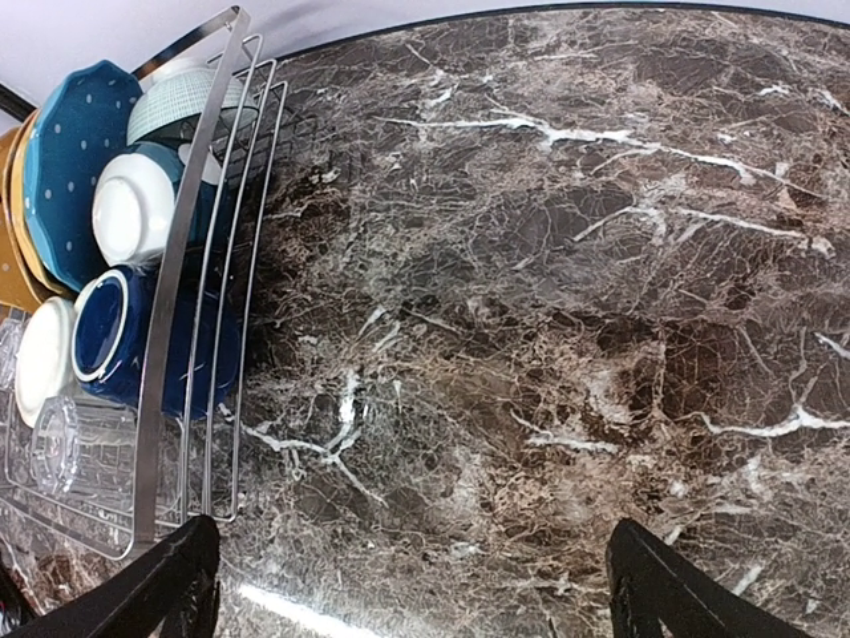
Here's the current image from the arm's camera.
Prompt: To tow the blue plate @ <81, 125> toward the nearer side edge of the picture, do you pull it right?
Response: no

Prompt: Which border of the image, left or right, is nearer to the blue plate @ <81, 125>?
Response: left

